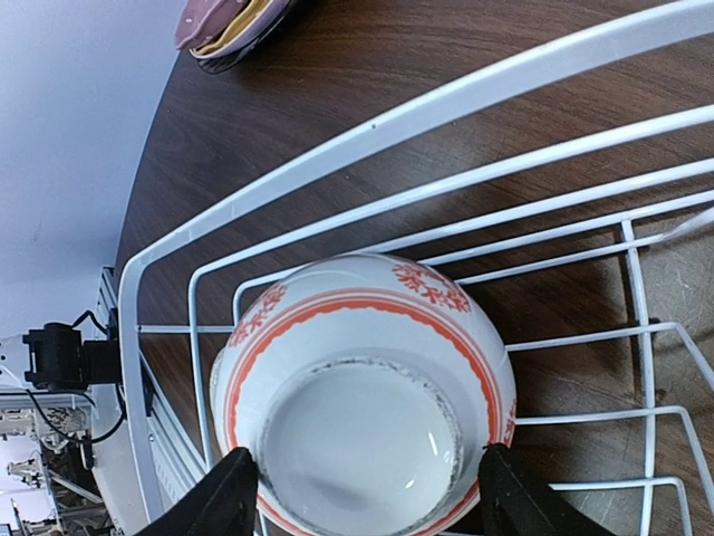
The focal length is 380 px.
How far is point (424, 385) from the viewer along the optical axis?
0.266 feet

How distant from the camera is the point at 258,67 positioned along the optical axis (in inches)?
12.33

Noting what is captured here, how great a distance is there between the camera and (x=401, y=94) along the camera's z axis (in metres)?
0.212

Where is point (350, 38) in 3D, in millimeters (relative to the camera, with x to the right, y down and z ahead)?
(-8, -165, 243)

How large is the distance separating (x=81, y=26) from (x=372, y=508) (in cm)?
65.5

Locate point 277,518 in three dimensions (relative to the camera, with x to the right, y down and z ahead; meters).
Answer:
(-0.025, 0.075, 0.093)

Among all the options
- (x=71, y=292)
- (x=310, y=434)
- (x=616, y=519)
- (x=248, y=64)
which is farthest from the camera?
(x=71, y=292)

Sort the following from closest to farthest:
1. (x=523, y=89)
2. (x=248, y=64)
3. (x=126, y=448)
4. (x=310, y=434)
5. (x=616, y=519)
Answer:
(x=523, y=89), (x=310, y=434), (x=616, y=519), (x=248, y=64), (x=126, y=448)

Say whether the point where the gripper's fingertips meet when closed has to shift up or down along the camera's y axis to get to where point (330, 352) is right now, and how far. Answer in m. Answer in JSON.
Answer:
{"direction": "up", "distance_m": 0.032}

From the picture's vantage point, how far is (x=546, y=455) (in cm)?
14.6

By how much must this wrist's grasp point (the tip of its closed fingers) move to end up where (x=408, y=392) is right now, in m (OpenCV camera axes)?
(0.009, -0.026, -0.011)

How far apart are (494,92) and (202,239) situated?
32.9 centimetres

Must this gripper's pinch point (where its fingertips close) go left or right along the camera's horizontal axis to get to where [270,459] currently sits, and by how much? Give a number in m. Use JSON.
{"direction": "left", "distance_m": 0.023}

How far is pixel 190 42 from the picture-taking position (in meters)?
0.271

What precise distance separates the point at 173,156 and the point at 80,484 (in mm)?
3701

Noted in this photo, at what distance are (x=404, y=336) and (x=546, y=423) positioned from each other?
10.4 cm

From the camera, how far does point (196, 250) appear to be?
0.345 m

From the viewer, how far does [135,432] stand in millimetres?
155

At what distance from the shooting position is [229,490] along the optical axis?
7.2cm

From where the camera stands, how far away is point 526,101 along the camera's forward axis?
0.165 m

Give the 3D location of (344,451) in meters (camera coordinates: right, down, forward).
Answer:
(-0.004, 0.044, 0.083)

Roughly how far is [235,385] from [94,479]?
12.819ft

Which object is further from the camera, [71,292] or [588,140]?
[71,292]

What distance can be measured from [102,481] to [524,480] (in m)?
0.955

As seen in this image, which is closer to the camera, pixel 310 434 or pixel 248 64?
pixel 310 434

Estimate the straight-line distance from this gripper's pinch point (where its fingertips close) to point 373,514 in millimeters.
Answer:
14

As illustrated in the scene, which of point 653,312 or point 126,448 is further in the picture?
point 126,448
